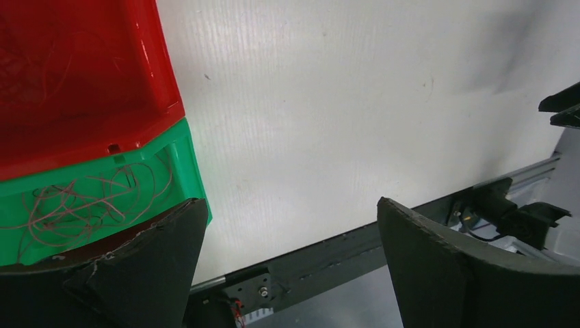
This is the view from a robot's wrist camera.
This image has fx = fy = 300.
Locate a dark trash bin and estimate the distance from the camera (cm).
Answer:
no dark trash bin visible
Locate the red bin and estimate the distance from the camera (cm).
Answer:
(161,68), 22.9 cm
Tell me the depth offset from the spot at pixel (431,261) to the green bin at (179,154). (in cm)
Answer:
18.0 cm
